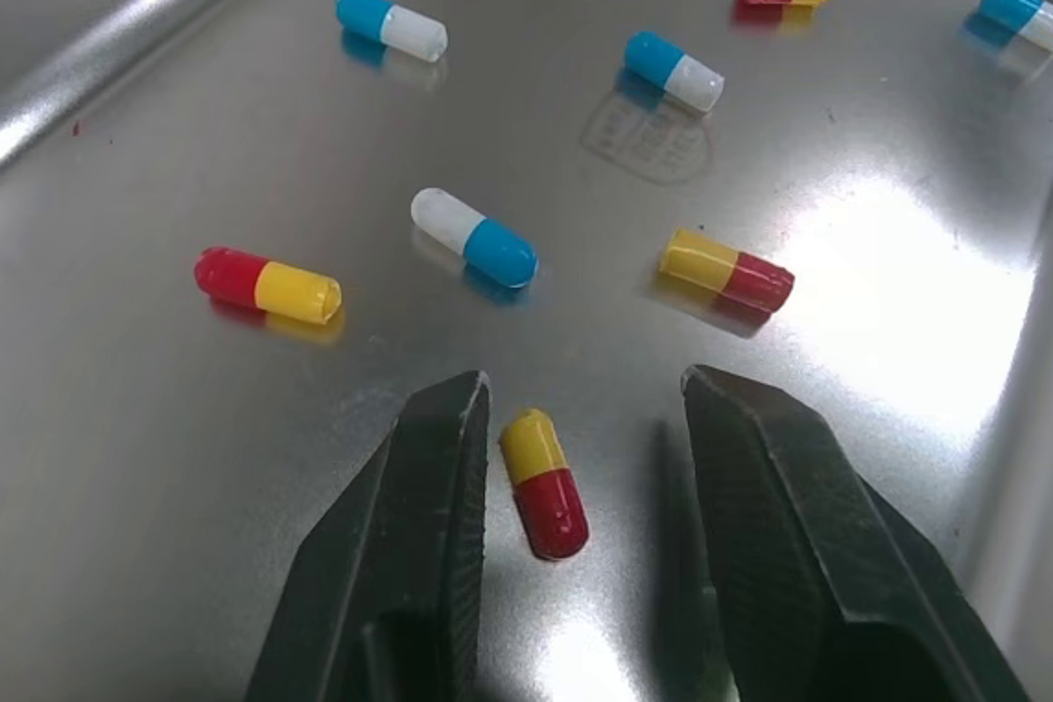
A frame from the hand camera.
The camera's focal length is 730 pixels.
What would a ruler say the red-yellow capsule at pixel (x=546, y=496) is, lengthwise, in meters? 0.020
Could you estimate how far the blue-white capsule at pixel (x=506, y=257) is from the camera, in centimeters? 11.2
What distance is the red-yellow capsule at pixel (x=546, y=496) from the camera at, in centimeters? 9.7
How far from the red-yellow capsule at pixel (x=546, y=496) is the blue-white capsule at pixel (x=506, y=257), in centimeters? 3.7
